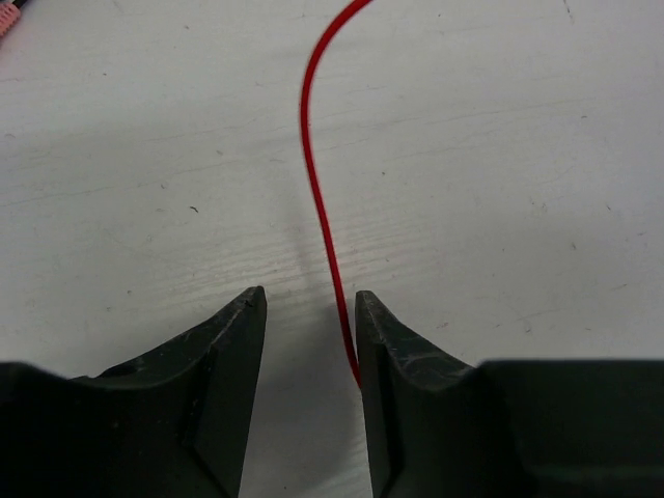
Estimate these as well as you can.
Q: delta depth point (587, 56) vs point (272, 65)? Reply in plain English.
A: Along the optical axis, point (587, 56) is offset behind point (272, 65) by 1.6 inches.
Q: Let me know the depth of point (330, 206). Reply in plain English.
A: The distance between the lens and point (330, 206) is 6.5 inches.
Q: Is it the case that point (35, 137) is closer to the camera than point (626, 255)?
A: Yep.
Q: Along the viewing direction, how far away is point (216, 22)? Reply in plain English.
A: The camera is separated from point (216, 22) by 6.6 inches.
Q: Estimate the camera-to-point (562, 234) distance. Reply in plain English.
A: Seen from the camera, point (562, 234) lies at a depth of 7.4 inches.
